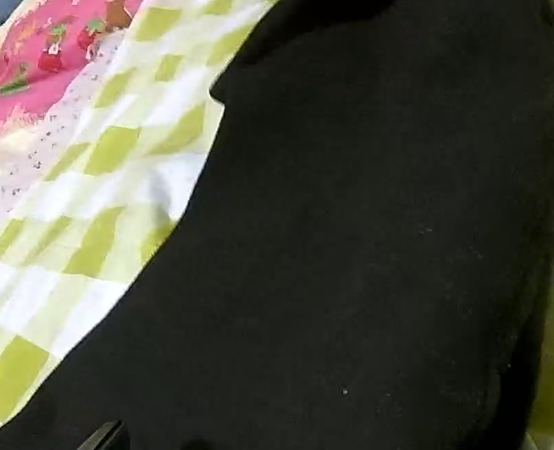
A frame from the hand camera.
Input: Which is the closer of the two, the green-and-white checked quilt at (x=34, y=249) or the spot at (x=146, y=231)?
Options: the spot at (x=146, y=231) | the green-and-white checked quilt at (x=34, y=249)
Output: the spot at (x=146, y=231)
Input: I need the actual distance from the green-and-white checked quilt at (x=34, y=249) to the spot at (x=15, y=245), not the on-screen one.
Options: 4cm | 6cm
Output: 6cm
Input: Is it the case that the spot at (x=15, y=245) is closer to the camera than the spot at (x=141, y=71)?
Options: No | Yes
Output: Yes
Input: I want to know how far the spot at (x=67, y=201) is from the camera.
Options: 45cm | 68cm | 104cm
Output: 45cm
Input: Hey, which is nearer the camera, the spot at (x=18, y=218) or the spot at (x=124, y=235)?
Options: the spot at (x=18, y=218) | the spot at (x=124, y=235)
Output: the spot at (x=124, y=235)
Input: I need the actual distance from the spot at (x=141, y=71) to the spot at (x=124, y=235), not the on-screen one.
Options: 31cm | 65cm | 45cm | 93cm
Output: 31cm
